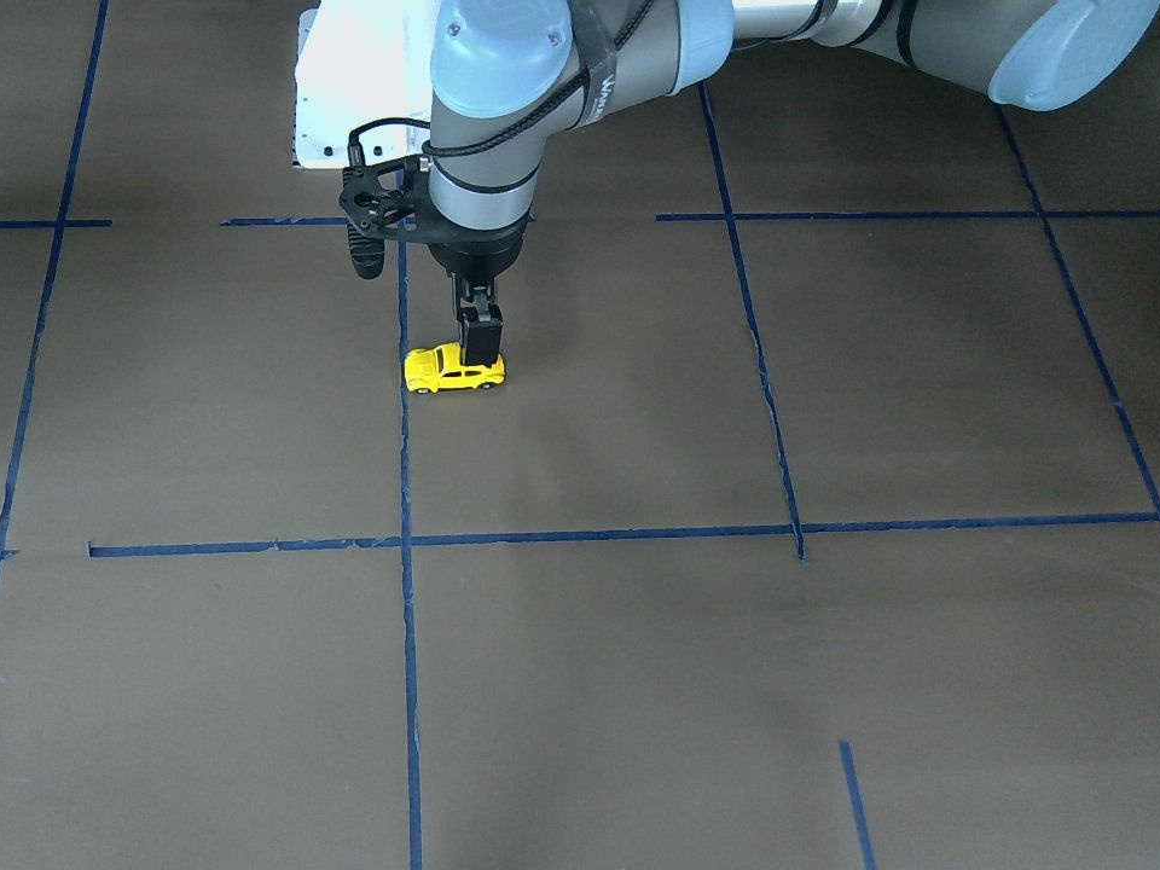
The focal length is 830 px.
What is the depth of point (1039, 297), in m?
0.988
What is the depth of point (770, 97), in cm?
111.0
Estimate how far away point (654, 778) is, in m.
0.754
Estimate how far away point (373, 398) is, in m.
0.897
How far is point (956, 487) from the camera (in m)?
0.885
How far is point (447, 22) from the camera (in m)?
0.454
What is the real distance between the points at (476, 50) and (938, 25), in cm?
47.2
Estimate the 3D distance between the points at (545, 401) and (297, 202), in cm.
39.2
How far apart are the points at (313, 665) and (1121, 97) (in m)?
1.285
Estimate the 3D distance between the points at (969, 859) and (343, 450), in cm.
69.1
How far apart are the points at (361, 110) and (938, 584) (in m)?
0.846
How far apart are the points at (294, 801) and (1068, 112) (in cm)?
128.4
